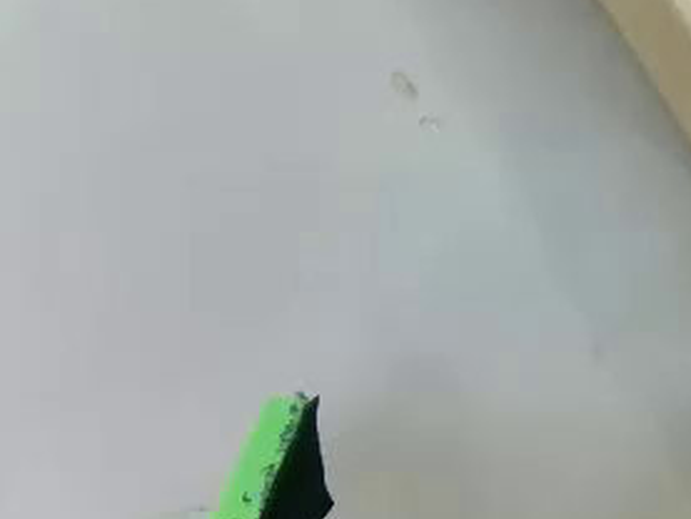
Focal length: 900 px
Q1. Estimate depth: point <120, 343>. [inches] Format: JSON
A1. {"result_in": 10.9}

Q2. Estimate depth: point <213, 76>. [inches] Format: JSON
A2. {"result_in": 10.7}

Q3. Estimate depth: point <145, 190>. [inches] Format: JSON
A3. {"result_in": 10.9}

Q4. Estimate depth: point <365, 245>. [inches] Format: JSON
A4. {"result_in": 10.0}

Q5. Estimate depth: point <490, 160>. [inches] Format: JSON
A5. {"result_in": 9.6}

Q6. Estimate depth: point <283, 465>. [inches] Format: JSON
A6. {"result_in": 5.0}

